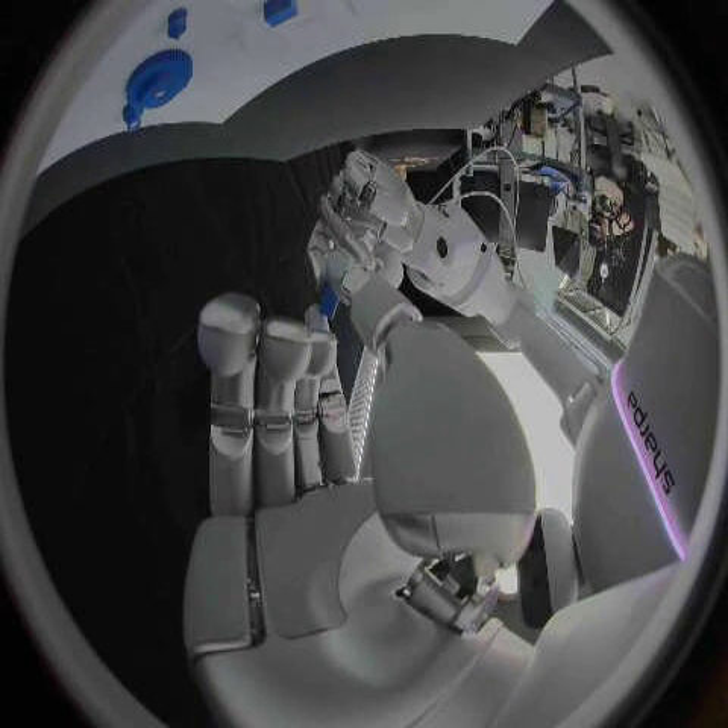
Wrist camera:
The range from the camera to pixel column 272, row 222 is 38 inches.
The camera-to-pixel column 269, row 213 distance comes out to 36 inches.
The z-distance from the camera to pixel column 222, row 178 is 23 inches.
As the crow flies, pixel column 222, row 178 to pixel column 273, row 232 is 16 inches.
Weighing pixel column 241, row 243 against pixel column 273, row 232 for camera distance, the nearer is pixel column 241, row 243.
